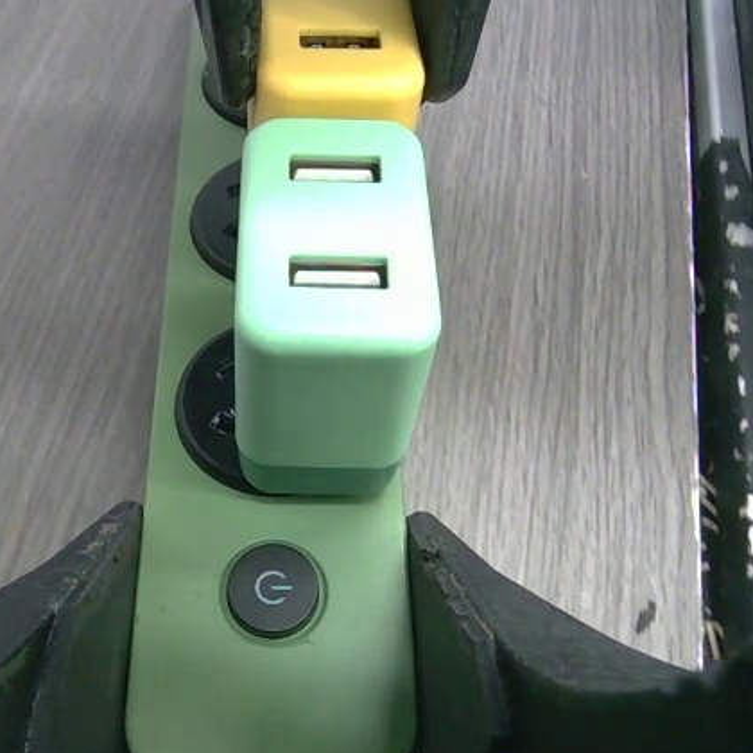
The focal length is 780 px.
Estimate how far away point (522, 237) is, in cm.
21.3
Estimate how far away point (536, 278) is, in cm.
20.7
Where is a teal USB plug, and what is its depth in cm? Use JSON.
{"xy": [337, 303], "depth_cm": 9.4}
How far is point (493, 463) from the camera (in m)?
0.18
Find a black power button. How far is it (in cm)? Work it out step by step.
Pixel: (275, 578)
Edge pixels: (240, 557), (306, 623)
Size in the image = sqrt((306 - 240)**2 + (623 - 557)**2) = 93 px
Physical size ~ 1.5 cm
Distance = focal length * physical size / size in the image = 780 * 1.5 / 93 = 12.6 cm
